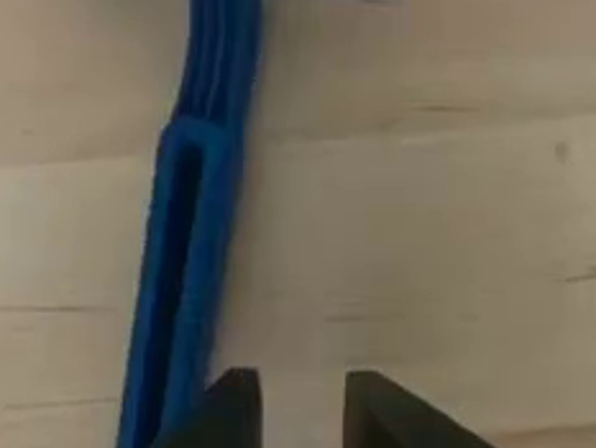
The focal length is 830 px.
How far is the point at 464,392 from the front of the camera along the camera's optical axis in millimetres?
114

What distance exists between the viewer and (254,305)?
114 millimetres

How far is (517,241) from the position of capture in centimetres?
10.9

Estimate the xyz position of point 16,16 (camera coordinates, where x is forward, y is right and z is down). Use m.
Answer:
(0.108, -0.037, -0.027)

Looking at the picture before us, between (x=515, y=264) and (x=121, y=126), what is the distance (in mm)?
55

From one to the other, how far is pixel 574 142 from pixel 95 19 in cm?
6.3

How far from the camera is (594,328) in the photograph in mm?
111

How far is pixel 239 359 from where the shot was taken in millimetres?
116

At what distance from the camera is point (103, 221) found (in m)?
0.11

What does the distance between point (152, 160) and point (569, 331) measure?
0.06 m

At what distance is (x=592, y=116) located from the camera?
0.344ft

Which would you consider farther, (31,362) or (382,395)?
(31,362)

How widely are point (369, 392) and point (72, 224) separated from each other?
4.8 cm

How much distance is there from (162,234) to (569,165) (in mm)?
52

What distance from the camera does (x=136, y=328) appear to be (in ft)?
0.36

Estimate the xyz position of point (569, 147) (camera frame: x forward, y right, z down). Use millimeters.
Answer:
(106, 33, -9)

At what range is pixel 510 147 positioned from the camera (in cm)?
10.7

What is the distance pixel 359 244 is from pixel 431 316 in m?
0.01

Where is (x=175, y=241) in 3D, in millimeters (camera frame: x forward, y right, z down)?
(108, -16, 2)
